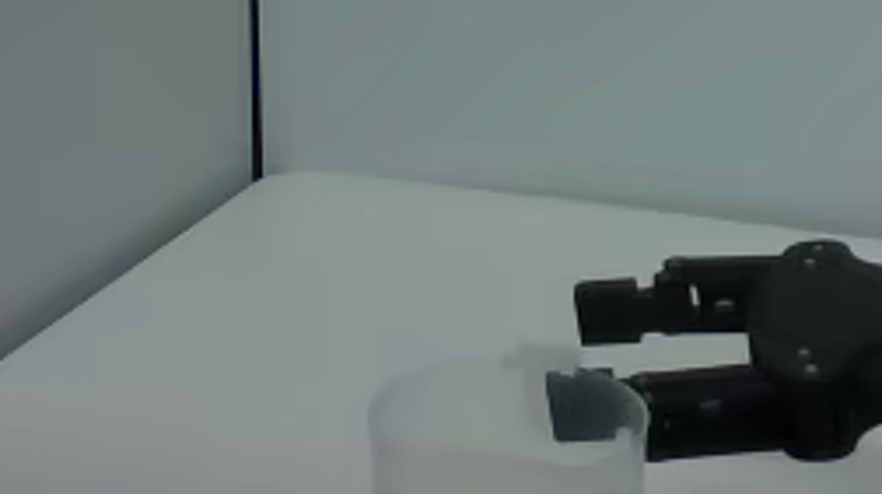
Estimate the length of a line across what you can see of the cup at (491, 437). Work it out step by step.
Physical size ~ 7.5 cm
Endpoints: (367, 428), (643, 449)
Size in pixels = sqrt((643 - 367)**2 + (449 - 428)**2) = 277 px
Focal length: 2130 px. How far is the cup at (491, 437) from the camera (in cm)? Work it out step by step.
Distance from the camera = focal length * physical size / size in pixels = 2130 * 7.5 / 277 = 57.7 cm
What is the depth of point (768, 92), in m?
0.864
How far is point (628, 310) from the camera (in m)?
0.583
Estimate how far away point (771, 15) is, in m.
0.853
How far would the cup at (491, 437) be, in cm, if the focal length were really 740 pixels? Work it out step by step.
Distance from the camera = focal length * physical size / size in pixels = 740 * 7.5 / 277 = 20.0 cm
